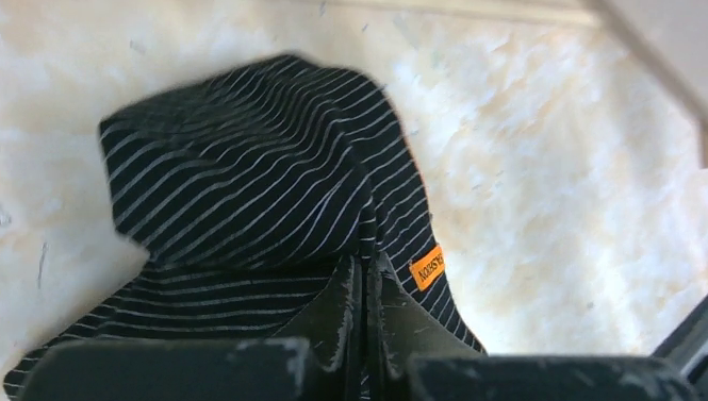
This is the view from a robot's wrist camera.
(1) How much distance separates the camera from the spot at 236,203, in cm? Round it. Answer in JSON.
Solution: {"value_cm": 14}
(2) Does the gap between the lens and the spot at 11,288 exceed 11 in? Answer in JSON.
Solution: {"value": false}
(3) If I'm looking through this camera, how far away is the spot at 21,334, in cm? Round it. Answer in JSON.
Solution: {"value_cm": 19}
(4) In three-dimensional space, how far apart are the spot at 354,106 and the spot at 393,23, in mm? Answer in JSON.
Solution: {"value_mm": 132}
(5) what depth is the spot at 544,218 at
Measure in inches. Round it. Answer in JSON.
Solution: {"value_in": 13}
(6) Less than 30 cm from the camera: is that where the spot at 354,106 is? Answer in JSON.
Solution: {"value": true}
